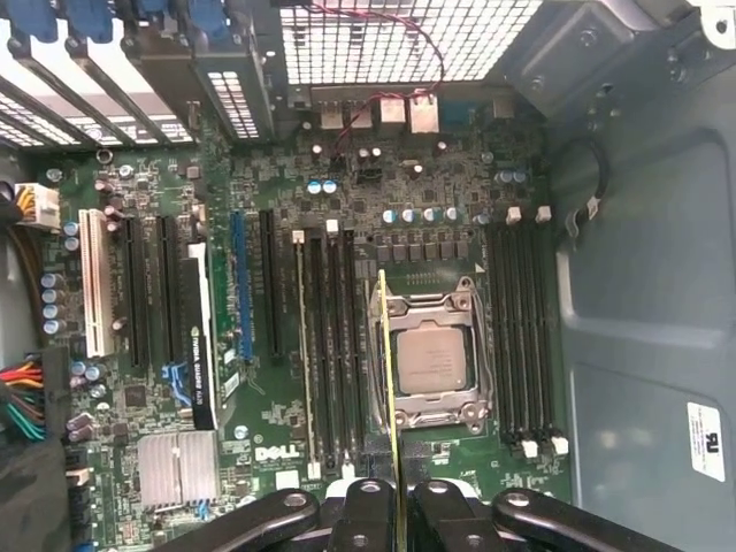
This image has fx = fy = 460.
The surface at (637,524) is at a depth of 244 millimeters.
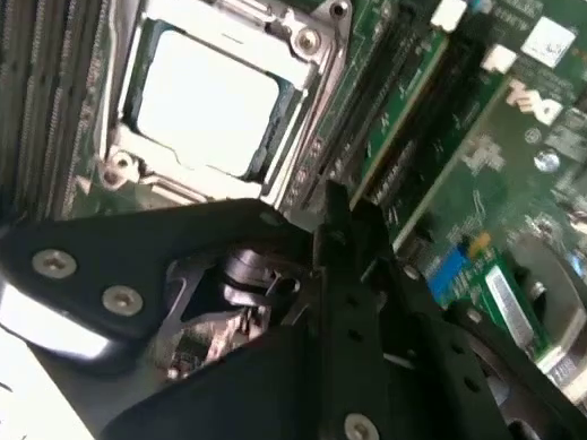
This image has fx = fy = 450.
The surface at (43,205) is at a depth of 195 millimeters.
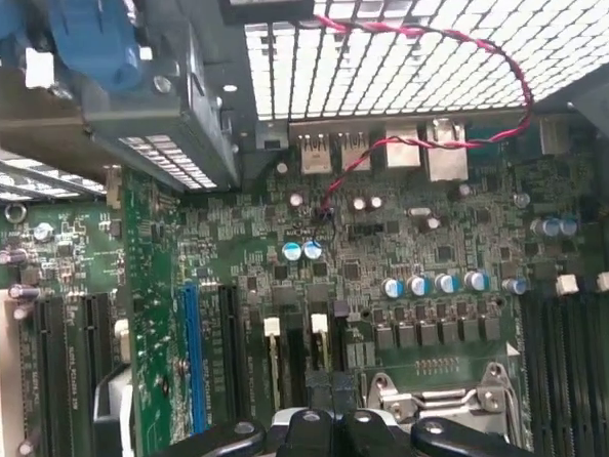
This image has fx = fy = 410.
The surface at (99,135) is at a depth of 93 millimeters.
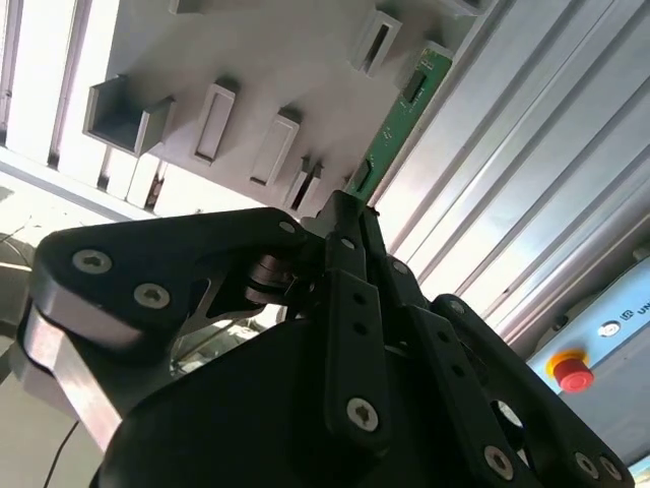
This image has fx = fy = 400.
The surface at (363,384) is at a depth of 71 millimeters.
